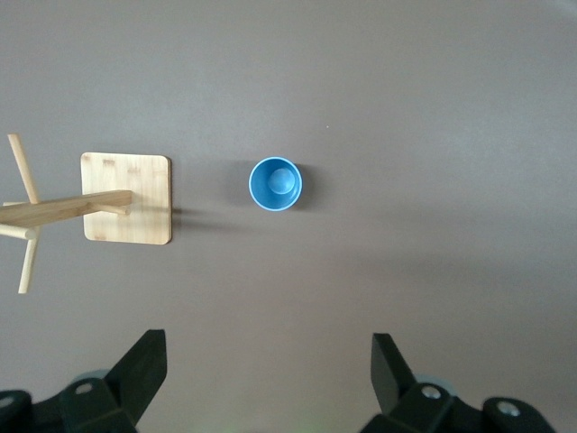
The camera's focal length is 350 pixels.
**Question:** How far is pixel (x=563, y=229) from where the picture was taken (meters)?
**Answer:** 0.607 m.

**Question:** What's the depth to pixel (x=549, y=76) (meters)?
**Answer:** 0.569 m.

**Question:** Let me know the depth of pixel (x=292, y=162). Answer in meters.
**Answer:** 0.612 m.

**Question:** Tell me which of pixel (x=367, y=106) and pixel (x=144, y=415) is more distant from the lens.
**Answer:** Pixel (x=144, y=415).

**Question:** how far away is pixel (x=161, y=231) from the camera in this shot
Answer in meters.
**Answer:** 0.636 m.

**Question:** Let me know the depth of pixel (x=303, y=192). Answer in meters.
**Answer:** 0.620 m.

